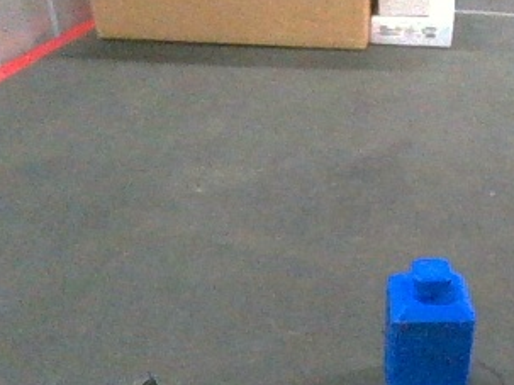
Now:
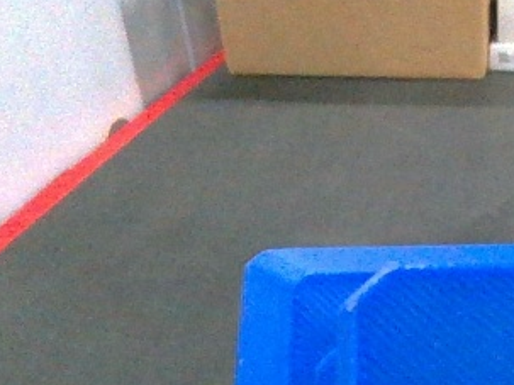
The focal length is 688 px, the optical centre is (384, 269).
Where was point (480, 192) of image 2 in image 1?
[368, 136]
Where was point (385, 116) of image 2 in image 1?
[267, 75]
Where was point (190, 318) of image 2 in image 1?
[56, 240]
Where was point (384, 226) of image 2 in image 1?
[270, 162]
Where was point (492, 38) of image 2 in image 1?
[374, 11]
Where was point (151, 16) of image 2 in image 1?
out of view
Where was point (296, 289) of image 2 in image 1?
moved
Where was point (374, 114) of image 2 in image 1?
[255, 74]
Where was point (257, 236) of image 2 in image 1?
[131, 171]
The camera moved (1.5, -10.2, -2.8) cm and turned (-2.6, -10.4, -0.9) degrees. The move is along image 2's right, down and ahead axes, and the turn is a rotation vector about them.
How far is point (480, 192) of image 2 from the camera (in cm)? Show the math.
Match in image 1: (368, 136)
Lens distortion: small
With the camera's turn undone = (368, 136) rotated by (2.6, 10.4, 0.9) degrees = (497, 102)
Parallax in y = 102 − 192 = -90 px
Pixels from centre = 102 − 269 = -167 px
Depth = (focal length × move down − pixels from centre × move ahead) ÷ parallax = (688 × (-10.2) − (-167) × (-2.8)) ÷ (-90) = (-7017.6 − 467.6) ÷ (-90) = -7485.2 ÷ (-90) = 83.2 cm
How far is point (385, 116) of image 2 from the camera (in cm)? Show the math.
Match in image 1: (267, 75)
Lens distortion: small
With the camera's turn undone = (267, 75) rotated by (2.6, 10.4, 0.9) degrees = (396, 43)
Parallax in y = 43 − 116 = -73 px
Pixels from centre = 43 − 269 = -226 px
Depth = (focal length × move down − pixels from centre × move ahead) ÷ parallax = (688 × (-10.2) − (-226) × (-2.8)) ÷ (-73) = (-7017.6 − 632.8) ÷ (-73) = -7650.4 ÷ (-73) = 104.8 cm
